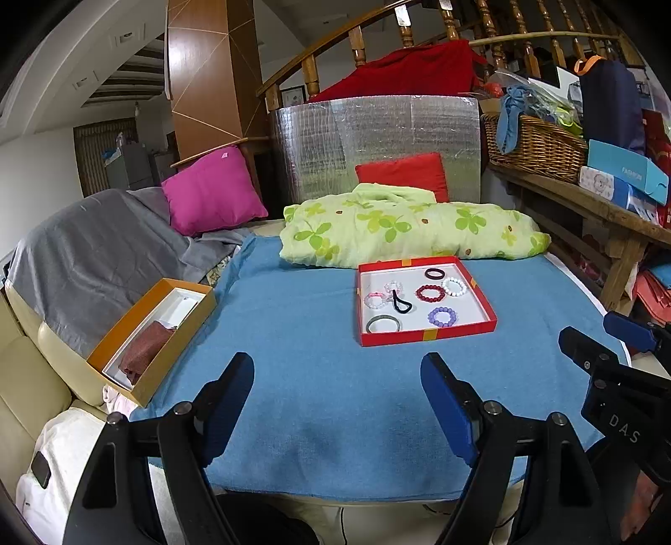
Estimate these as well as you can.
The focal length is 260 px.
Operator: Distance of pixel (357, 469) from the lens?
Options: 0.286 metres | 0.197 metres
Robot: 0.286 metres
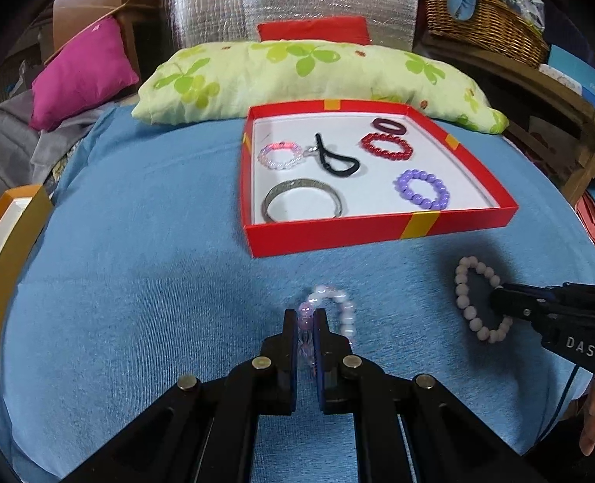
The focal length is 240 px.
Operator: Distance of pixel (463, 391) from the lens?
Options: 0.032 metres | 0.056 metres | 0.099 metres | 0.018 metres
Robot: 0.099 metres
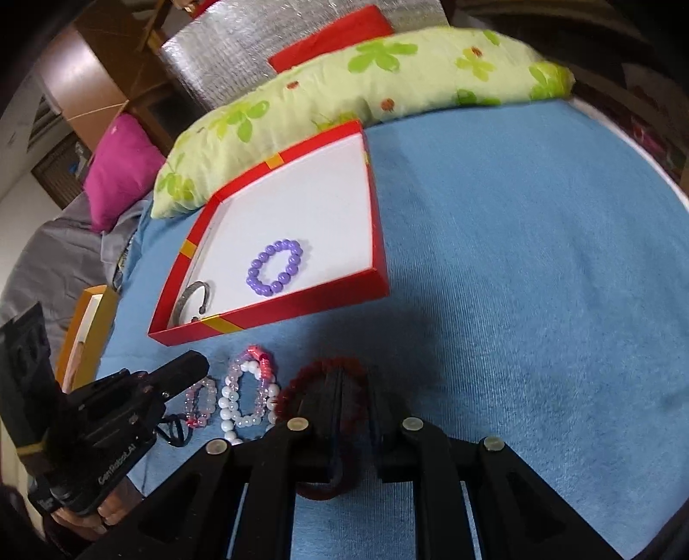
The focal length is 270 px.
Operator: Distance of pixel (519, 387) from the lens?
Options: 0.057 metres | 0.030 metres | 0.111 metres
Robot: 0.111 metres
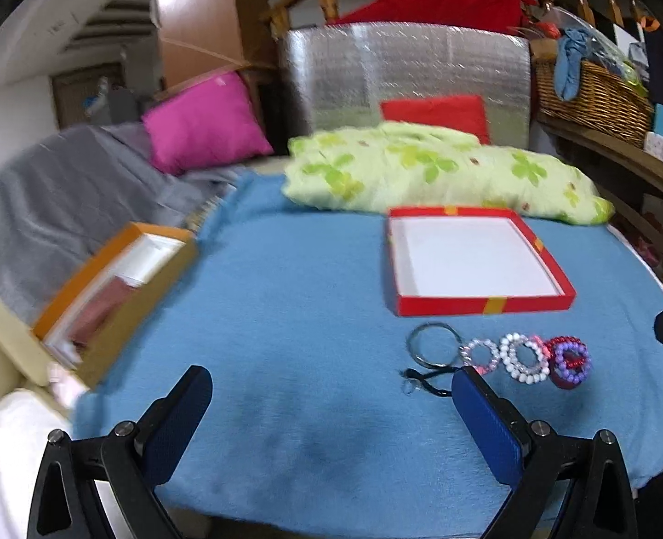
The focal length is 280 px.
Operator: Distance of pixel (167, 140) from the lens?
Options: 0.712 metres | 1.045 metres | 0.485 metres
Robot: 0.712 metres
